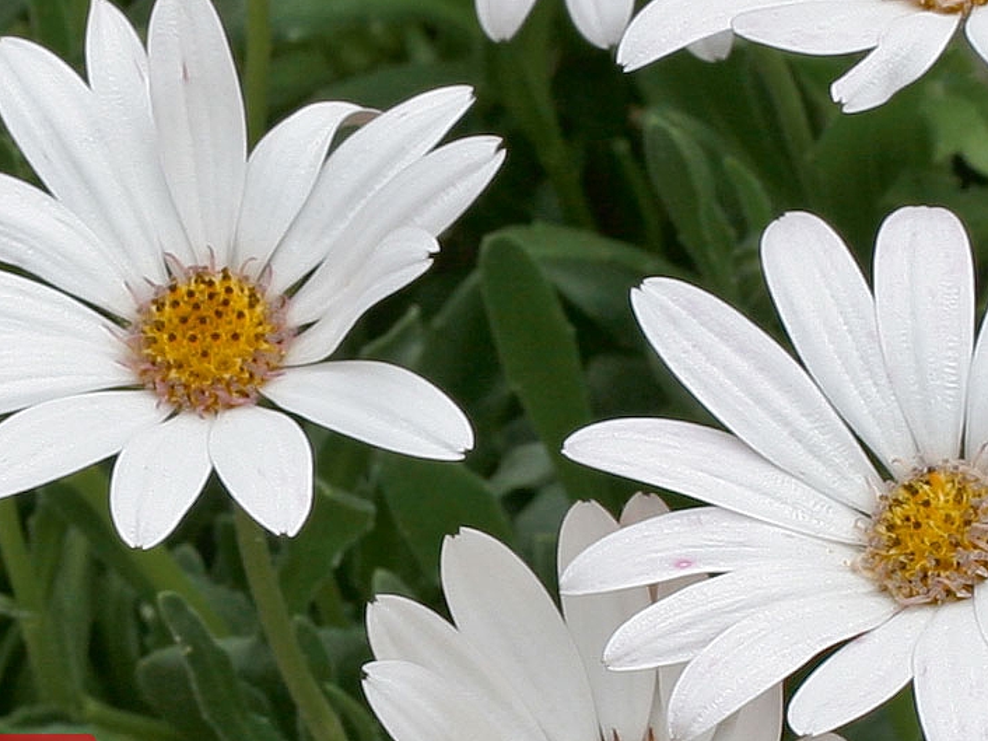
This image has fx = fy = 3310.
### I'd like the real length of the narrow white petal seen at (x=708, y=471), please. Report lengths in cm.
2.4

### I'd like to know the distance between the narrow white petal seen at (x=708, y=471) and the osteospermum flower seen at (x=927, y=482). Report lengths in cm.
2.2

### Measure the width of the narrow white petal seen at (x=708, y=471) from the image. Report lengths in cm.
0.6

